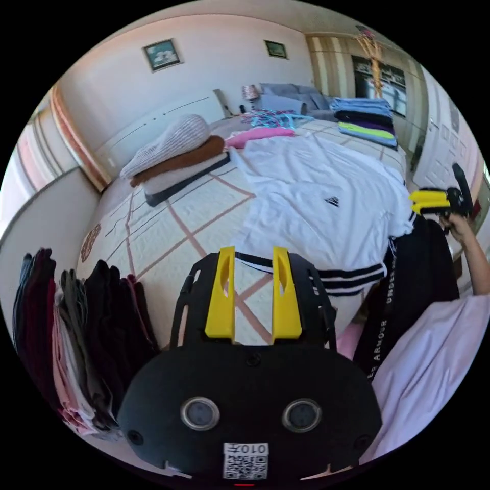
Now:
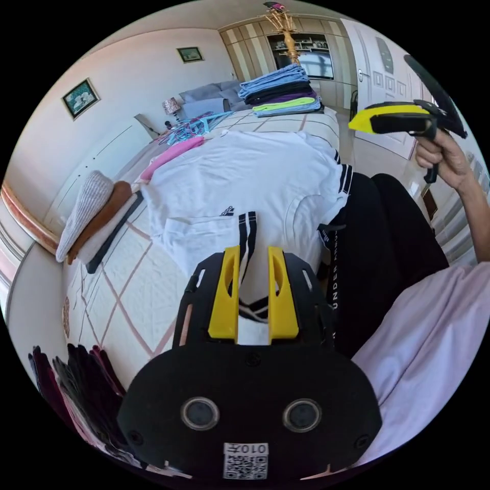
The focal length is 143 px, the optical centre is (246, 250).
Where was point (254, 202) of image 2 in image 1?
[353, 200]
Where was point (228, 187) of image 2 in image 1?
[330, 181]
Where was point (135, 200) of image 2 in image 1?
[224, 158]
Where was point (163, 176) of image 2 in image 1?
[256, 149]
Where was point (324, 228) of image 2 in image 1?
[392, 240]
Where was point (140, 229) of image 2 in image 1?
[231, 183]
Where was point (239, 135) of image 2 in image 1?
[329, 143]
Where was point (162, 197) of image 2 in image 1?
[257, 166]
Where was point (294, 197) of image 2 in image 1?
[379, 208]
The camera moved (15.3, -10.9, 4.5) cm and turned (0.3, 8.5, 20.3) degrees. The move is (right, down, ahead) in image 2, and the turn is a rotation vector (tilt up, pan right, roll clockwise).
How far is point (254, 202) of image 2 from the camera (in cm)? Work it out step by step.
Match in image 1: (353, 200)
Lens distortion: too large to triangulate
Depth by eye ≈ 29.1 cm
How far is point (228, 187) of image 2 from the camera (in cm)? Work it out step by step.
Match in image 1: (330, 181)
Lens distortion: too large to triangulate
Depth by eye ≈ 33.3 cm
